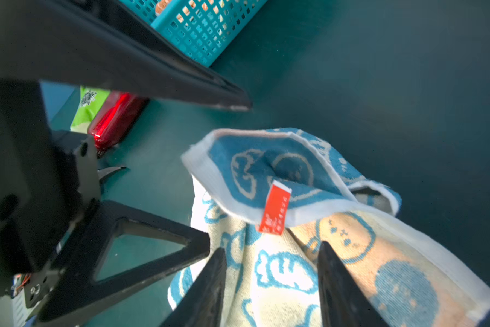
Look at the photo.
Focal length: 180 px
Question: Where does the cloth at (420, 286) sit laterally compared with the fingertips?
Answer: Right by 12.0 cm

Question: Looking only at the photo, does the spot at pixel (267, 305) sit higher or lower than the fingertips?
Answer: Lower

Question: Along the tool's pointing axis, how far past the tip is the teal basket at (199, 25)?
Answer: 21.8 cm

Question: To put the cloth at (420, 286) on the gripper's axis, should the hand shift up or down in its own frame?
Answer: Down

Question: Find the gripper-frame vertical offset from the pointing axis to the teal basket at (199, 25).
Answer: Up by 11.6 cm

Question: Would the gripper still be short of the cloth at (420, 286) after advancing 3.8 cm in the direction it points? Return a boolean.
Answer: False

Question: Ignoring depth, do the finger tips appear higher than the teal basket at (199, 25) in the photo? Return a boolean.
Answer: False

